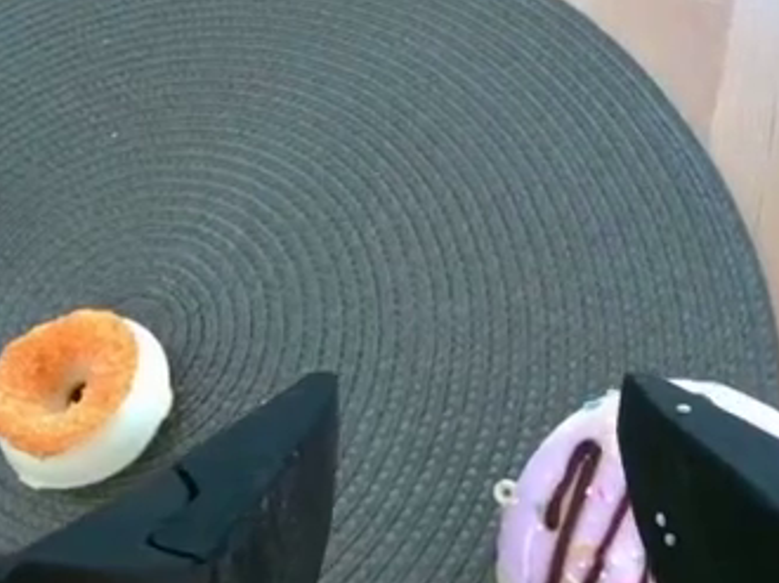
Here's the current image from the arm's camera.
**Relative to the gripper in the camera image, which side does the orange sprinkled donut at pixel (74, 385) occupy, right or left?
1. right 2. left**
2

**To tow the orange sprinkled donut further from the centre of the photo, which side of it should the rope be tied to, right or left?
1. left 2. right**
1

